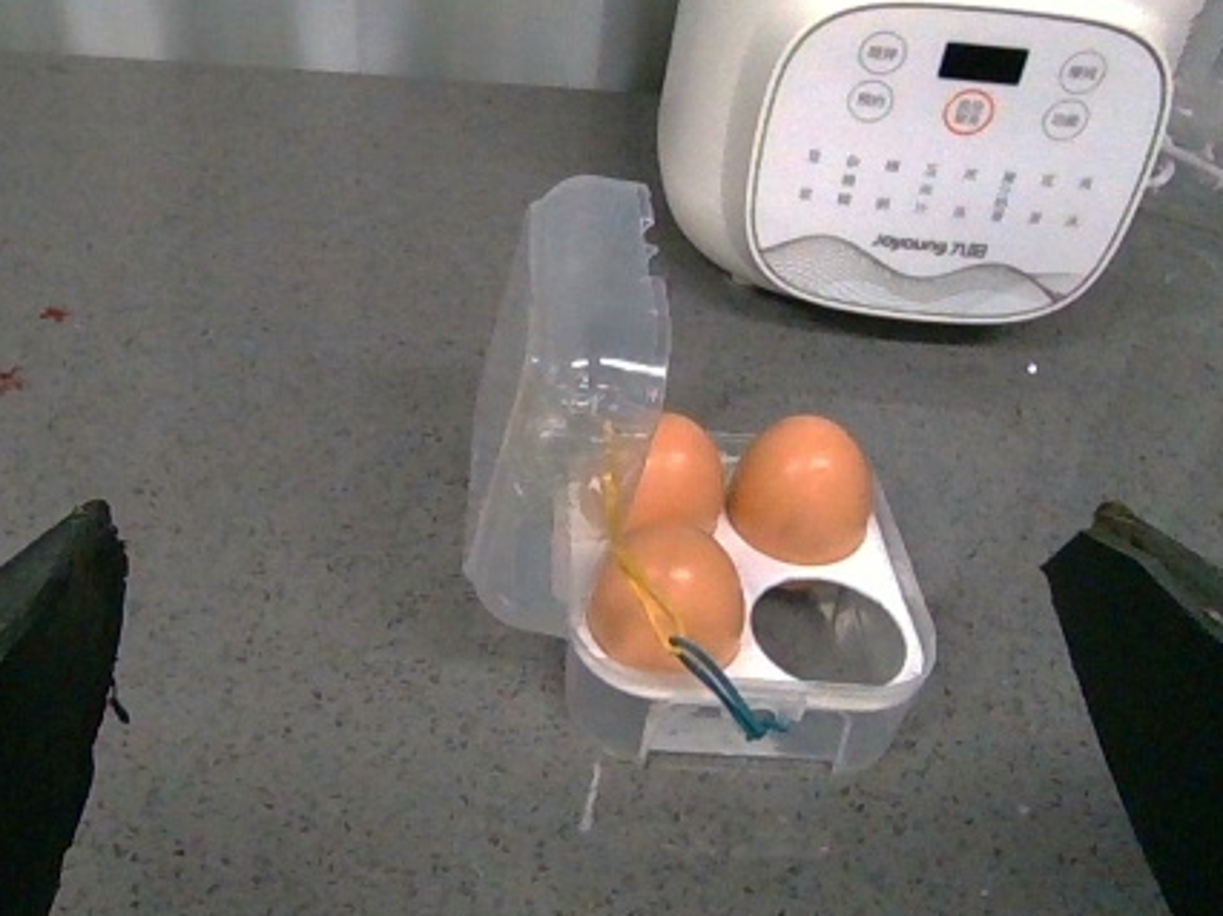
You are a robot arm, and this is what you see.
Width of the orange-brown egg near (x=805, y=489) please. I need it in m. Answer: The estimated width of the orange-brown egg near (x=805, y=489) is 0.040 meters.
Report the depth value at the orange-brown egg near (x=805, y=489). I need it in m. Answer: Relative to the camera, the orange-brown egg near (x=805, y=489) sits at a depth of 0.327 meters.
